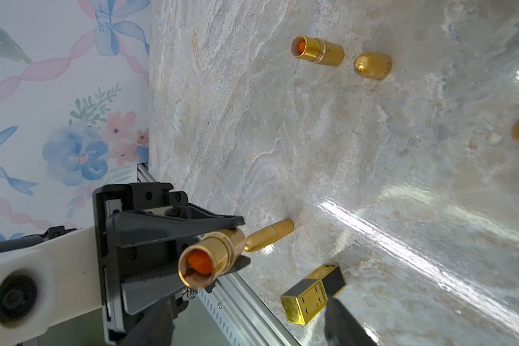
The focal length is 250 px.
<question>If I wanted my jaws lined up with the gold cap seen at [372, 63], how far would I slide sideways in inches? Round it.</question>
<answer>right 4 inches</answer>
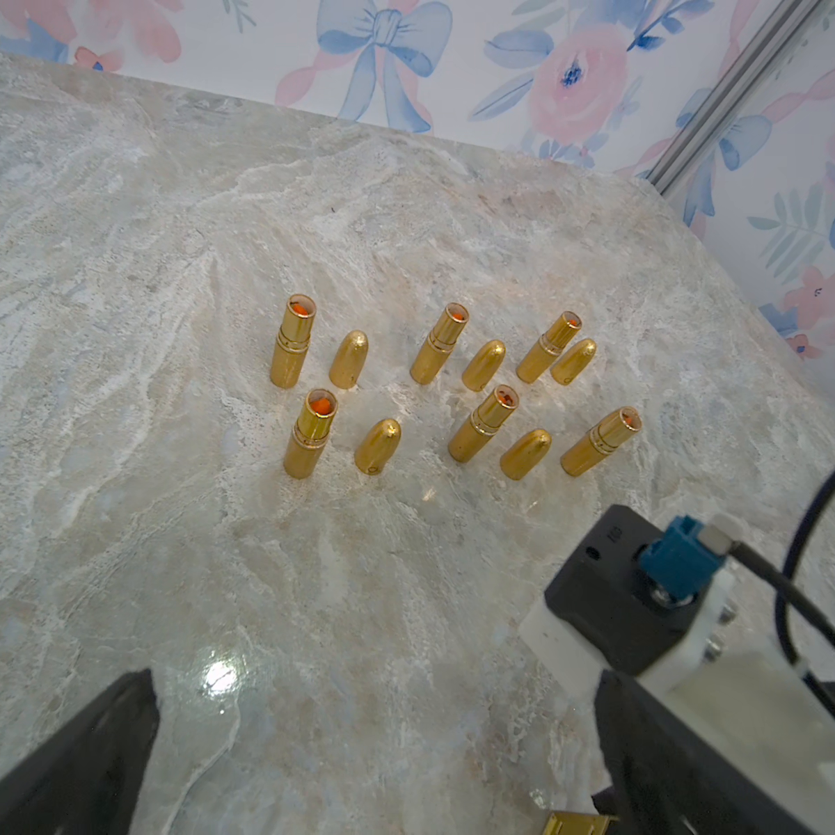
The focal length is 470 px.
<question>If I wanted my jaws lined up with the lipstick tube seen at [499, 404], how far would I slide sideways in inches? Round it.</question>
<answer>right 3 inches</answer>
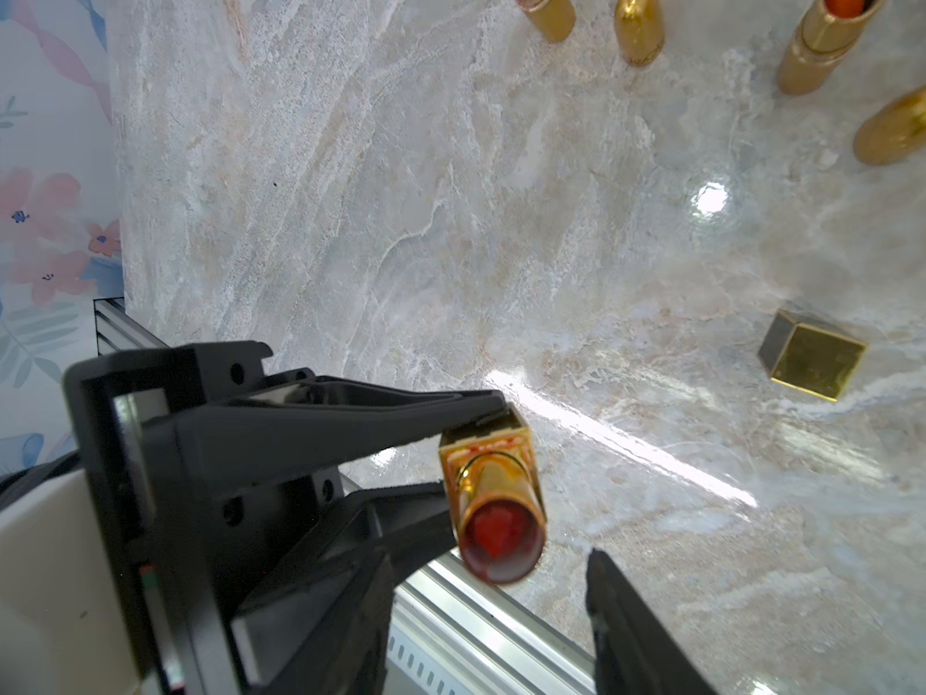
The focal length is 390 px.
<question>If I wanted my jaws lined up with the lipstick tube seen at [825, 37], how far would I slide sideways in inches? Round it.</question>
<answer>right 4 inches</answer>
